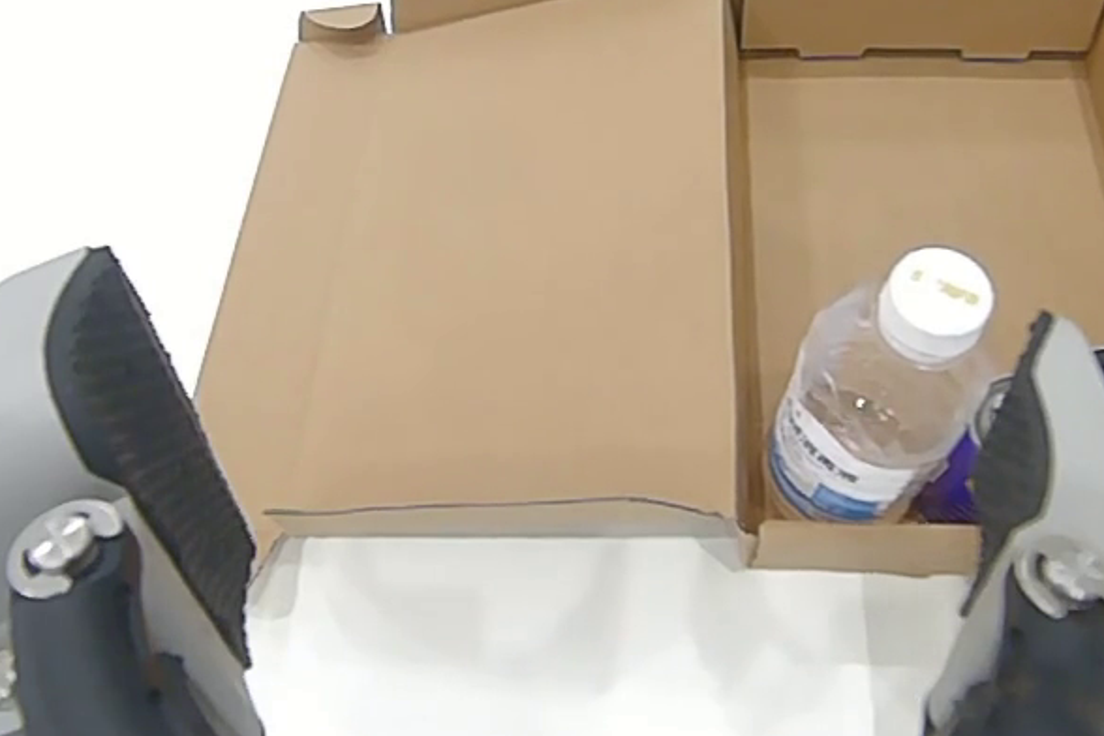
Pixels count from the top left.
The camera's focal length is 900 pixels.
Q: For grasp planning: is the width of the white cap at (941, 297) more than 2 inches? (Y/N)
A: N
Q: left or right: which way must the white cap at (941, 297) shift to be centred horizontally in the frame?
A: left
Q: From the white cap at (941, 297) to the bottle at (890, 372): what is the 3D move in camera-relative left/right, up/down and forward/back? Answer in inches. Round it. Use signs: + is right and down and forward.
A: [0, 1, 1]
